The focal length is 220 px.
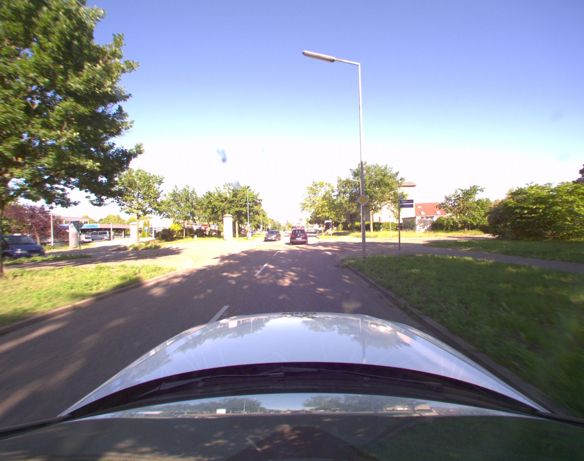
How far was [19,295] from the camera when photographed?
18.6 feet

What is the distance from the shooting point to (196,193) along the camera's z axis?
3794cm

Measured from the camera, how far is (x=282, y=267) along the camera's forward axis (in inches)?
357

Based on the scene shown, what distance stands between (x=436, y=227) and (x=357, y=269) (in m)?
34.7

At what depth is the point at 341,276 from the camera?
728cm

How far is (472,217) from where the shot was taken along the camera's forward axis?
2988 centimetres

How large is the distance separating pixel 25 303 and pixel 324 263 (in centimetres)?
903

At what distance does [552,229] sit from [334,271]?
1478cm

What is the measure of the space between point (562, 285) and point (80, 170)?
586 inches

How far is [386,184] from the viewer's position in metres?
32.4

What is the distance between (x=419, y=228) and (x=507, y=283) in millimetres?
35450

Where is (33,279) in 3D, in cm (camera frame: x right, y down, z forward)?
(-894, 170, 745)

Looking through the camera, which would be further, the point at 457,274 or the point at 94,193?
the point at 94,193

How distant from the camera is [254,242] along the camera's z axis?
102ft

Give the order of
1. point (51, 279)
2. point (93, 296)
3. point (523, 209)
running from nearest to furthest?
point (93, 296)
point (51, 279)
point (523, 209)

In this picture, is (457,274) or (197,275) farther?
(197,275)

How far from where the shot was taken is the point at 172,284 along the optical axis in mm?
6899

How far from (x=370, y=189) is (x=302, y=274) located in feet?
104

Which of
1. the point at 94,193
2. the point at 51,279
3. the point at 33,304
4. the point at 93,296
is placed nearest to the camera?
the point at 33,304

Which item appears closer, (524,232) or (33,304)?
(33,304)

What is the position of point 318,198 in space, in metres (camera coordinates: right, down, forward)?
(4.27, -5.90, 42.30)

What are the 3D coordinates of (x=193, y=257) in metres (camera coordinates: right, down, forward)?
(-7.06, 1.90, 15.08)

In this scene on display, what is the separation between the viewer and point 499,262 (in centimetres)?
752
